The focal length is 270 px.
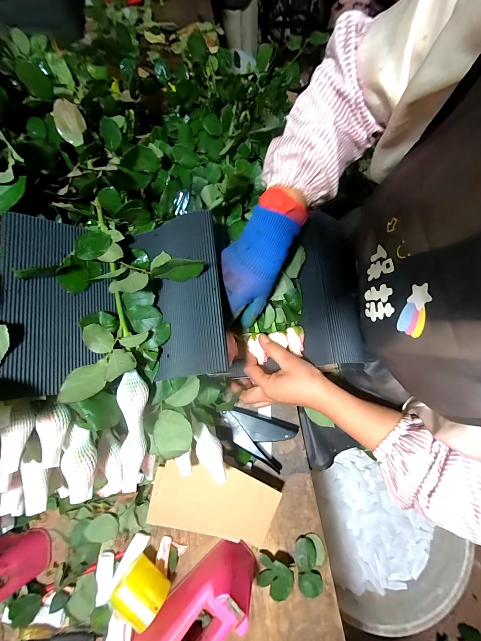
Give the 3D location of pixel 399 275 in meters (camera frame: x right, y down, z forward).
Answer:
(0.157, -0.045, 0.262)

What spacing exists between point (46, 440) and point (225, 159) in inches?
19.57

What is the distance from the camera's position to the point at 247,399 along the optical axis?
0.417m

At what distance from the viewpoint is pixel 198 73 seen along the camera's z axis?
1.946ft

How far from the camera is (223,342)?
31.3 centimetres

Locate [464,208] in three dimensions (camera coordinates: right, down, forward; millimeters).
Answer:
(171, -86, 203)

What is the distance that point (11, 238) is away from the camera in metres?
0.304

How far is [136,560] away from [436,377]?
1.616 feet

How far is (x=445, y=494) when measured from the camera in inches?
10.78

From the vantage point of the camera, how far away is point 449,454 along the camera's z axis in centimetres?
28.6

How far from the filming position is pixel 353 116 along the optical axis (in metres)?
0.304

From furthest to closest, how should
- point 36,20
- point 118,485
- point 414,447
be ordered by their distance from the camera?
point 36,20, point 118,485, point 414,447

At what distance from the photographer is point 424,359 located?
244 mm

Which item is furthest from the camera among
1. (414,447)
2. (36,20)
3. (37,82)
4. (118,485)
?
(36,20)

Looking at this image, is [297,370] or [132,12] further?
[132,12]

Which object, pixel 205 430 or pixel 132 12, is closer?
pixel 205 430

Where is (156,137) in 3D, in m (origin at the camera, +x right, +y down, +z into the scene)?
(-0.149, -0.324, 0.470)

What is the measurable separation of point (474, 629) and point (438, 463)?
4.791 ft

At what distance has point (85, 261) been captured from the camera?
339mm

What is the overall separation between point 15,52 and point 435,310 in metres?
1.079

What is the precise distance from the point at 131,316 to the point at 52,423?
0.144 m

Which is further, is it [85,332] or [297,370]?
[297,370]

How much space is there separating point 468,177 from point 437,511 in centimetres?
31.6
